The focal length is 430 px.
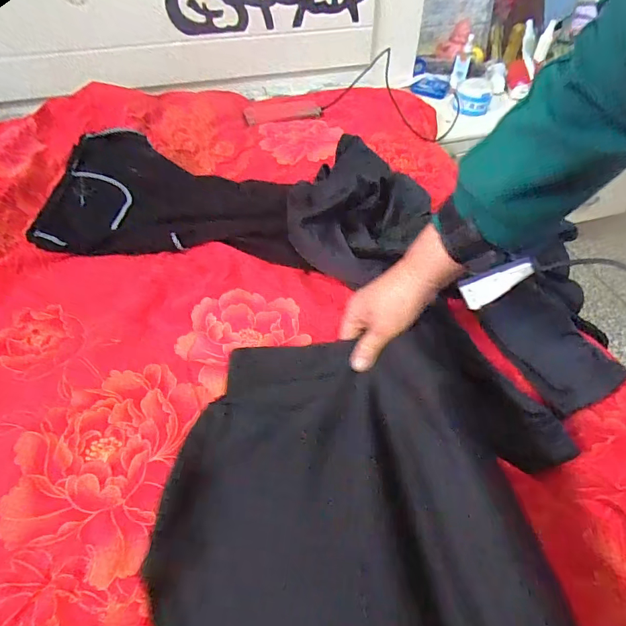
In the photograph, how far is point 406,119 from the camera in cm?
101.4

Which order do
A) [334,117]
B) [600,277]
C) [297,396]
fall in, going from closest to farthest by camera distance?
1. [297,396]
2. [334,117]
3. [600,277]

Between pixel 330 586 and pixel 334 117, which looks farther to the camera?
pixel 334 117

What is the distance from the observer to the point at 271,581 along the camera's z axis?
0.370 m

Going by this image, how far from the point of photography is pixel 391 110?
1048 mm

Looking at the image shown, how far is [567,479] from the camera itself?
18.31 inches

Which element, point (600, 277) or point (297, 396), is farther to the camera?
point (600, 277)

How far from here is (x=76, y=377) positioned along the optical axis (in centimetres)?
52.3

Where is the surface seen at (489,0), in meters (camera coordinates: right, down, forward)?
(0.605, -1.073, 1.481)

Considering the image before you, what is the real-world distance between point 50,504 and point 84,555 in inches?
2.62

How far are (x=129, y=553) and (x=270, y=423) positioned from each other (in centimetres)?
17.8

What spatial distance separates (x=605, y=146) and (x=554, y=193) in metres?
0.048

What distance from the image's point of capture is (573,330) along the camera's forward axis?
601 millimetres

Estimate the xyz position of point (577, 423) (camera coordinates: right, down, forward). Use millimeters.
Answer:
(317, 132, 517)

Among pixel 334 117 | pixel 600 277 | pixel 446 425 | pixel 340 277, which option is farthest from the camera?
pixel 600 277

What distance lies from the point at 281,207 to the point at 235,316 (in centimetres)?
22.4

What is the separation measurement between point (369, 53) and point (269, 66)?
0.345m

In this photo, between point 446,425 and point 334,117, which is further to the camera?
point 334,117

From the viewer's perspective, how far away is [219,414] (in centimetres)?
47.9

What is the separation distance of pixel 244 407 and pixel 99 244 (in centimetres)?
40.4

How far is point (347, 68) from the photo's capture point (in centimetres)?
131.6

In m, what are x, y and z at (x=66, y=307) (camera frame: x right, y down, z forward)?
(-0.339, -0.008, 0.595)

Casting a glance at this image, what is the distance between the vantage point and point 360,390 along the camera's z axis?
0.472 m
